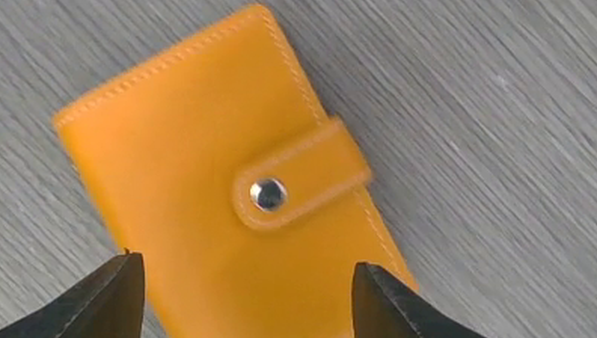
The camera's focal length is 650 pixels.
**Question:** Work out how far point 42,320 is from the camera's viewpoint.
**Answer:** 4.0 in.

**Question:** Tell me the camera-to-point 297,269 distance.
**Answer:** 7.7 in.

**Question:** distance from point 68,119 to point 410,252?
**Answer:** 4.6 in.

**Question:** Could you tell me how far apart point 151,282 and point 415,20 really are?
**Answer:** 4.7 in.

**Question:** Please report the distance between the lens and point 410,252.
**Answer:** 8.6 in.

